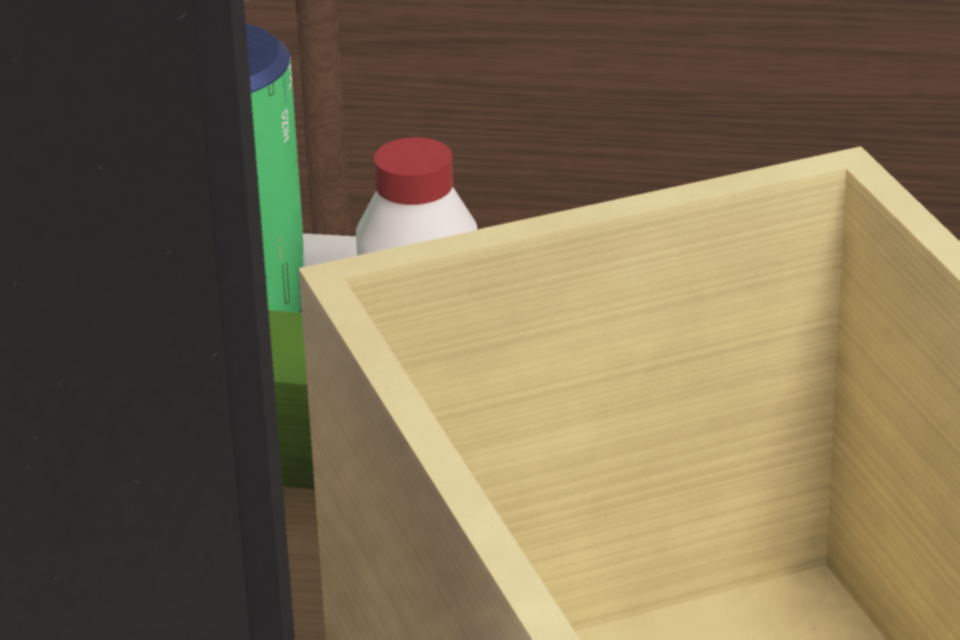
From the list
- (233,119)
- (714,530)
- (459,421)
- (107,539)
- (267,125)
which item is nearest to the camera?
(233,119)

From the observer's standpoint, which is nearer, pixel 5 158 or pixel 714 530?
pixel 5 158

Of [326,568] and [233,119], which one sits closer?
[233,119]

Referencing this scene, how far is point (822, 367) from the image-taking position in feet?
3.186

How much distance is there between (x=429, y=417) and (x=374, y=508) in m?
0.057

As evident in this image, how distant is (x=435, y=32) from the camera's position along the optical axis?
109.09 inches

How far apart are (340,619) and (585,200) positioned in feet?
5.132

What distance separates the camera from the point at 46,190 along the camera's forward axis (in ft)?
2.185

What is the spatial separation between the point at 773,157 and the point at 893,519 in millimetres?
1603

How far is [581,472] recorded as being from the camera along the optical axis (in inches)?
37.63

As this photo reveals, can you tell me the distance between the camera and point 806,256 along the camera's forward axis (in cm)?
94.3

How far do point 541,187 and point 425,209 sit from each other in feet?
4.727

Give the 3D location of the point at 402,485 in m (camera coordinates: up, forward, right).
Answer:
(-0.049, 0.820, -0.023)

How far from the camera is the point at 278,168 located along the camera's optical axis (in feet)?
3.708

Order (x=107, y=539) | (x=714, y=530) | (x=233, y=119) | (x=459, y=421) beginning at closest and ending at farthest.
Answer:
1. (x=233, y=119)
2. (x=107, y=539)
3. (x=459, y=421)
4. (x=714, y=530)

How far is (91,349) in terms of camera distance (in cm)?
68.8

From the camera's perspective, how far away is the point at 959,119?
101.97 inches

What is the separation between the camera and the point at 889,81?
265.7 cm

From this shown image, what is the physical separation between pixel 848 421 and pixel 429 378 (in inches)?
6.26

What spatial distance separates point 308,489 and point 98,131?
0.436 meters

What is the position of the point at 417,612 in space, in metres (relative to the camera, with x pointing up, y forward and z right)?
(-0.088, 0.836, -0.019)

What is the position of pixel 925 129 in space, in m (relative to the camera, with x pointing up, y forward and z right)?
(0.177, 2.576, 0.413)

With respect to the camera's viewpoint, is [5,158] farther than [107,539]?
No
